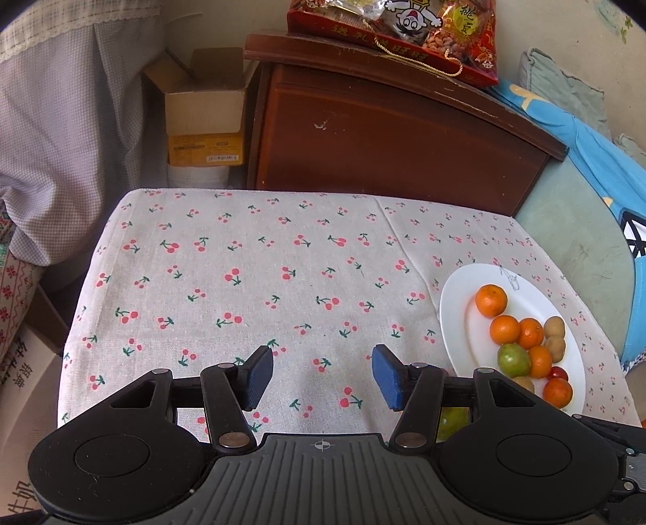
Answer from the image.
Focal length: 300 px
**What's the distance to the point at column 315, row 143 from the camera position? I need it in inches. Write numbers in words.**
Thirteen inches.

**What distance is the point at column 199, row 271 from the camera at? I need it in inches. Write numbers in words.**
Nine inches.

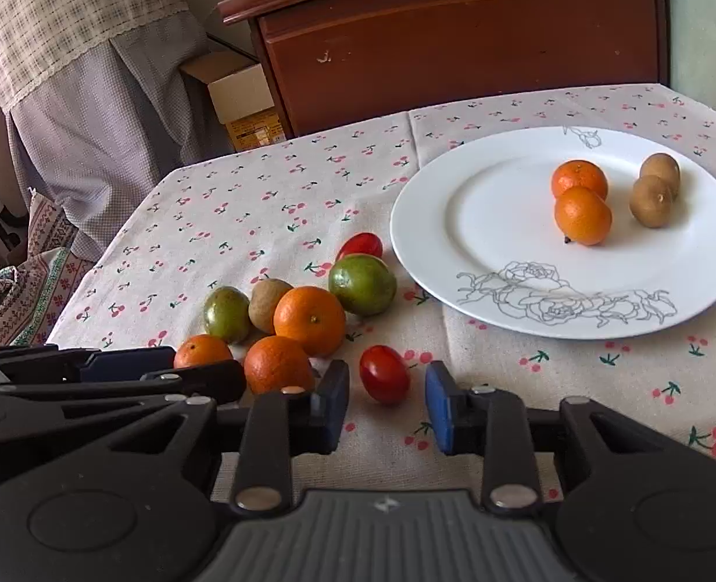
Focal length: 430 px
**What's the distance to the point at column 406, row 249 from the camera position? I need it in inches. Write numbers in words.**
Nine inches.

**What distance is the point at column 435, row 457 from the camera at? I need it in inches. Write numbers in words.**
Six inches.

